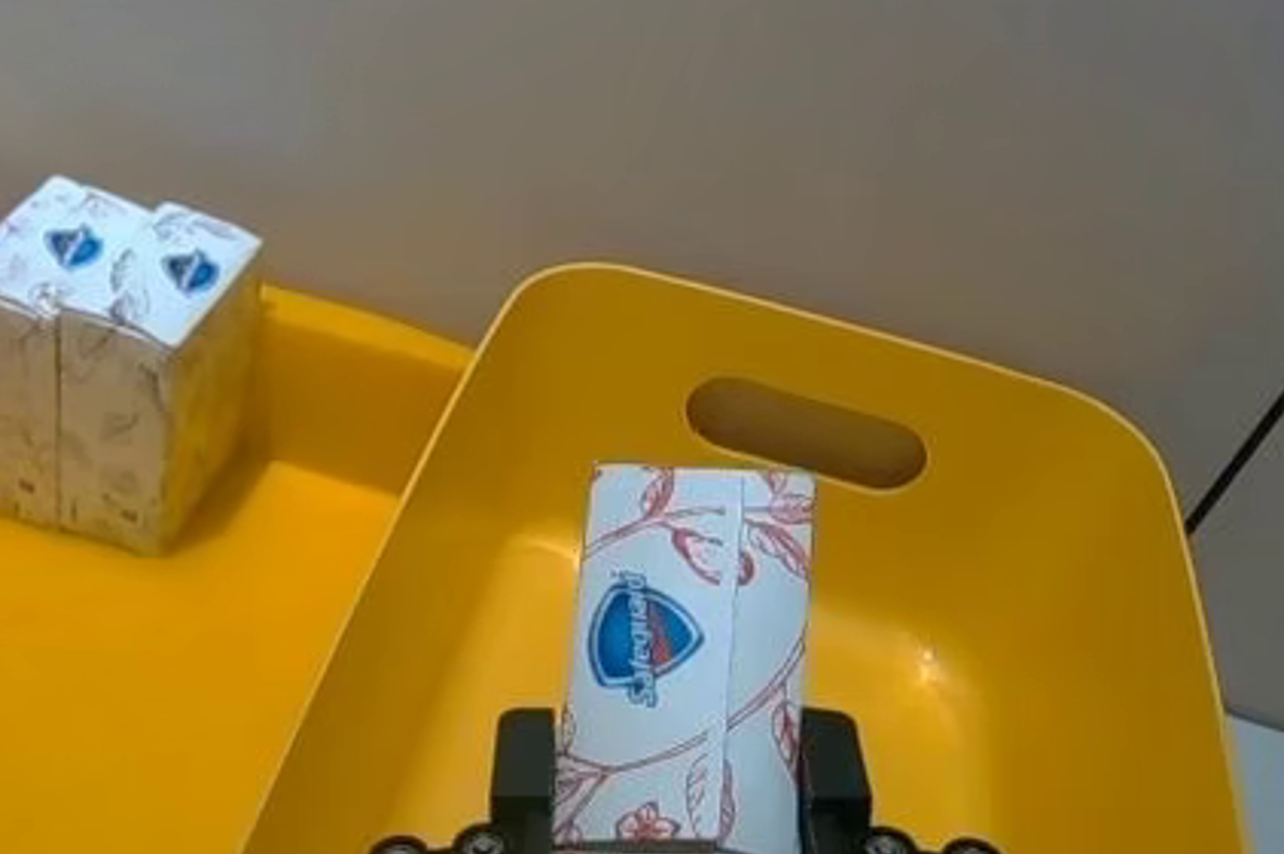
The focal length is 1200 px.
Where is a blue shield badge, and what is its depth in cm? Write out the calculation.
Pixel: (642, 642)
Edge pixels: (601, 684), (669, 597)
Size in pixels = sqrt((669 - 601)^2 + (684 - 597)^2) = 110 px
Actual size ≈ 1.5 cm
Distance = focal length * actual size / size in pixels = 1200 * 1.5 / 110 = 16.4 cm
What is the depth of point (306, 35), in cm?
35.3
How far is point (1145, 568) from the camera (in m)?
0.343
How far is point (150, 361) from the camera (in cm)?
33.9
